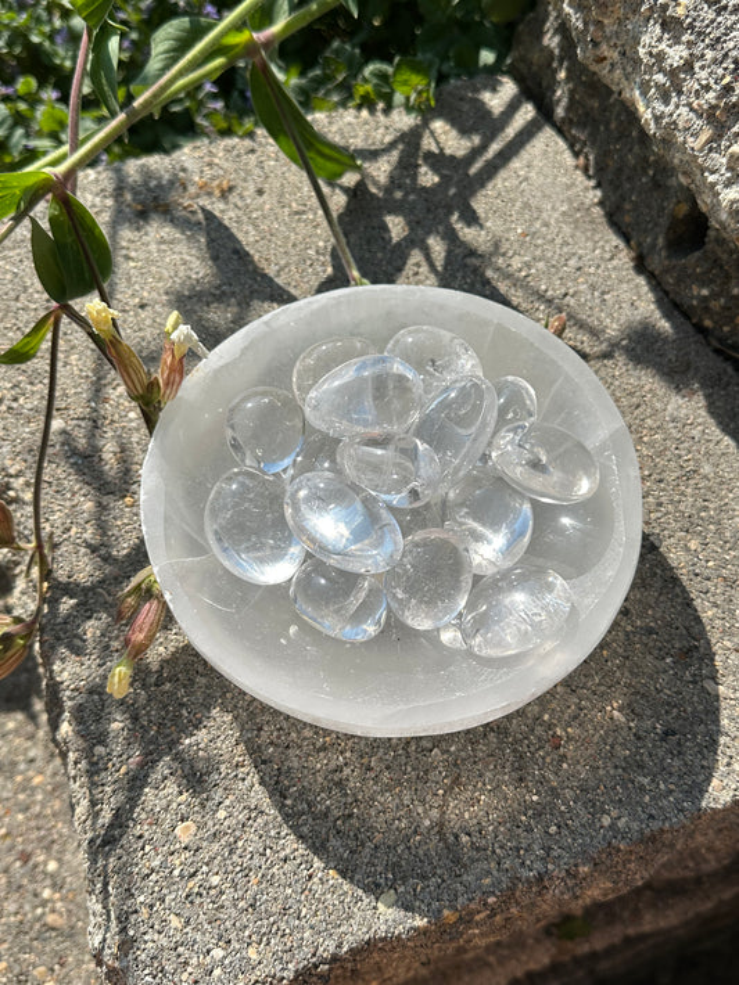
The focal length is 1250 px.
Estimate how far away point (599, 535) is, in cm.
32.0
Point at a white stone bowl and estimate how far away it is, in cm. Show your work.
Position in the image: (400, 651)
Endpoints: (150, 547), (641, 502)
Span in the image = sqrt((641 - 150)^2 + (547 - 502)^2) = 493 px
Real span: about 12.5 cm
Distance = focal length * real span / span in the image = 1250 * 12.5 / 493 = 31.7 cm
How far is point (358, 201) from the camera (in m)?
0.399
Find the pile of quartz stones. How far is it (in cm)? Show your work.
Position in the image: (400, 495)
Endpoints: (228, 439), (569, 586)
Span in the image = sqrt((569 - 228)^2 + (586 - 439)^2) = 371 px
Real span: about 9.5 cm
Distance = focal length * real span / span in the image = 1250 * 9.5 / 371 = 32.0 cm
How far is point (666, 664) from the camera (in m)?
0.335
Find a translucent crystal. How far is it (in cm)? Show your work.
Position in the image: (366, 398)
Endpoints: (305, 409), (422, 387)
Span in the image = sqrt((422 - 305)^2 + (409 - 387)^2) = 119 px
Real span: about 3.0 cm
Distance = focal length * real span / span in the image = 1250 * 3.0 / 119 = 31.5 cm
